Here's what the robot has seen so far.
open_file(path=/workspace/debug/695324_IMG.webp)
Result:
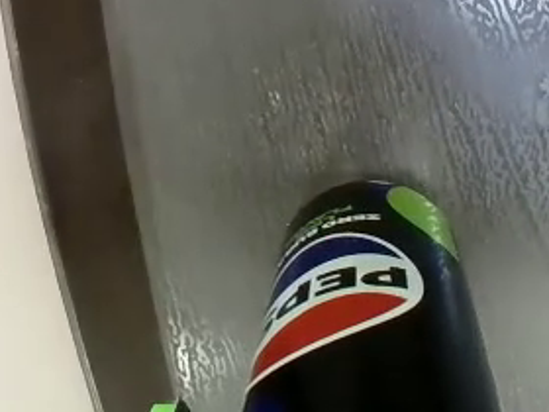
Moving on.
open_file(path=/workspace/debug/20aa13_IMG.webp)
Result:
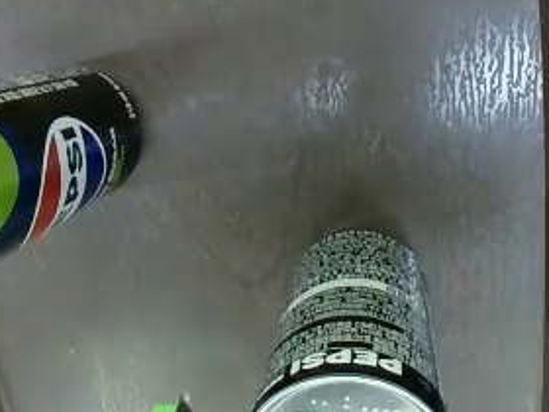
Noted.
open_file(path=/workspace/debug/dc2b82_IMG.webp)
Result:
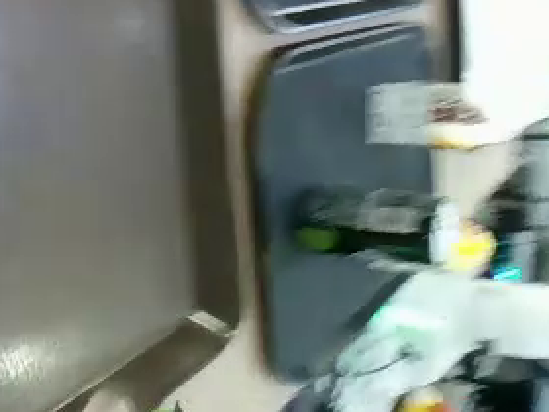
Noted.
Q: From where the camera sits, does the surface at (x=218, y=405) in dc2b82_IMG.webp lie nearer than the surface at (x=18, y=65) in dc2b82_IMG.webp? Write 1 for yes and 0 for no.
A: 0
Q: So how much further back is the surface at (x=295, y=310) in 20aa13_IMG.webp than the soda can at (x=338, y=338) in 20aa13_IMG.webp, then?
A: about 3.3 centimeters
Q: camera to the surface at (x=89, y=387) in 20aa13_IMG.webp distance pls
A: about 30.5 centimeters
